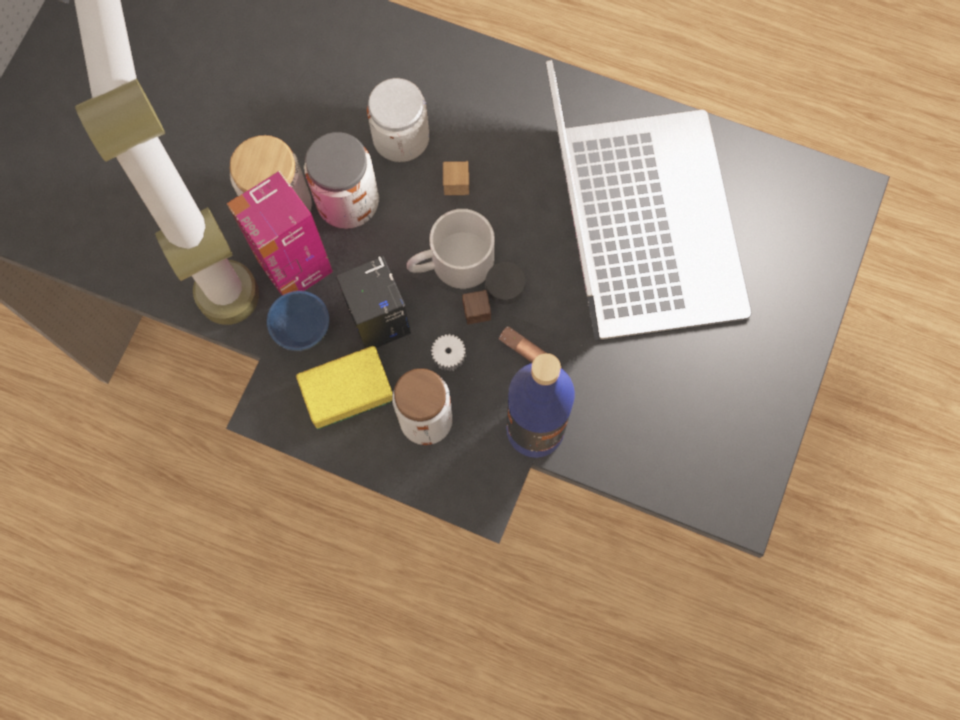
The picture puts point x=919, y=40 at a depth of 262 cm.
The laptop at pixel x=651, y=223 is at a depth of 158 cm.
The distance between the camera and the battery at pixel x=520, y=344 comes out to 152 cm.
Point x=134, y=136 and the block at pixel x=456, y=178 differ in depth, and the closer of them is point x=134, y=136.
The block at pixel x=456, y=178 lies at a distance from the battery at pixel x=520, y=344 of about 25 cm.
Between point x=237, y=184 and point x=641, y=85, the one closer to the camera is point x=237, y=184.
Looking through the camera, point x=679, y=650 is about 226 cm away.
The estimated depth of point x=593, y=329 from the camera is 149 cm.
